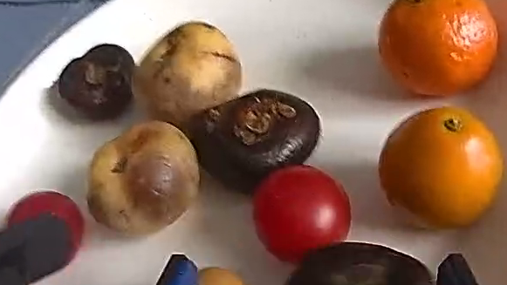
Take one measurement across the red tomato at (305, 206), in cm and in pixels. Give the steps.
Actual span ≈ 2.9 cm
Edges: (257, 230), (343, 189)
Apparent span = √((343 - 257)² + (230 - 189)²) = 95 px
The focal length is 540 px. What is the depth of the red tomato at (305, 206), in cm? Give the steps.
Distance from the camera = focal length · actual span / apparent span = 540 · 2.9 / 95 = 16.5 cm
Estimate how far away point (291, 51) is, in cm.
25.1
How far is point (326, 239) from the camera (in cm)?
15.4
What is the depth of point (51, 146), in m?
0.24
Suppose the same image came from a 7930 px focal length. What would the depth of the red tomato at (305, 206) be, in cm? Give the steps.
Distance from the camera = focal length · actual span / apparent span = 7930 · 2.9 / 95 = 242.1 cm
